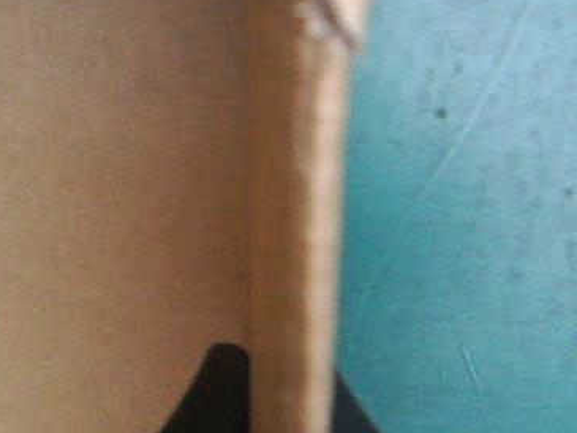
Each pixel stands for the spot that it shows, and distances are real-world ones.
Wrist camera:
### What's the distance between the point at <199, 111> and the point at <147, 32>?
1.9 cm

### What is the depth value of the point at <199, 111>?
15.8 cm

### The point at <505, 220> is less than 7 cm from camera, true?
nope

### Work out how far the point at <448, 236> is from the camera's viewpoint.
17.0 cm

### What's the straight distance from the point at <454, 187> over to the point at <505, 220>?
1.3 cm

